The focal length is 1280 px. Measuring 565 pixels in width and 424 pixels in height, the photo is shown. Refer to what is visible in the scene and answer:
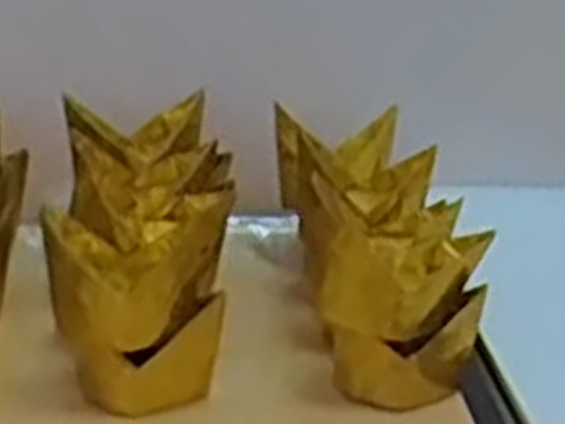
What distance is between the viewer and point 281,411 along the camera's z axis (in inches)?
18.59

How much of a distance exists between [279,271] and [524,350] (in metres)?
0.112

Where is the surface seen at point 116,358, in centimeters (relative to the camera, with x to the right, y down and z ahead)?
(-5.5, 4.9, 44.6)

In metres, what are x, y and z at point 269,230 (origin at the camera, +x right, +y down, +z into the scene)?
(-0.005, 0.008, 0.578)

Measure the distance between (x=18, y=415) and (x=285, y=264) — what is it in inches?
5.38

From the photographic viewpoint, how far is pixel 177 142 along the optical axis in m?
0.535

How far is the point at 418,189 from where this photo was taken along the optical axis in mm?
510

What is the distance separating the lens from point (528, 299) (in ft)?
1.837

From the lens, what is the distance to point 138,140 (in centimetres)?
55.0

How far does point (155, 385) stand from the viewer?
0.451 meters

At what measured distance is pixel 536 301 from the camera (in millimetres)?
558

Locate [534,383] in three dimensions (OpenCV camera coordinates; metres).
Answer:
(0.109, 0.074, 0.546)

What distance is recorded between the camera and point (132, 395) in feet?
1.479

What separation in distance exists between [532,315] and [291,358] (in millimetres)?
122

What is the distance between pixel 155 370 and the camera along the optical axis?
0.451 m
